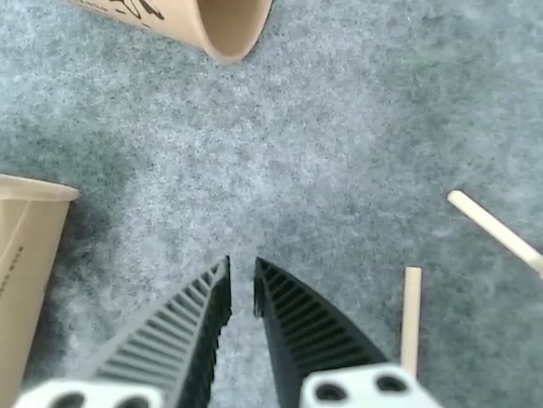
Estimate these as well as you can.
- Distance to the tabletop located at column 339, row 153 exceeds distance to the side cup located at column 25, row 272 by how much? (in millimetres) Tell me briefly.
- Roughly 31 mm farther from the camera.
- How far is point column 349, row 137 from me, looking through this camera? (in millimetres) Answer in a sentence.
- Its depth is about 155 mm.
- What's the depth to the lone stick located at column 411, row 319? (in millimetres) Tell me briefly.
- 143 mm, roughly.
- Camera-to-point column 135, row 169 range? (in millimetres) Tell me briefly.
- About 161 mm.
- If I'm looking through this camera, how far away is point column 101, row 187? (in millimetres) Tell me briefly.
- Around 161 mm.
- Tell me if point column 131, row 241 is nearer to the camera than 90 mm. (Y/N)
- N
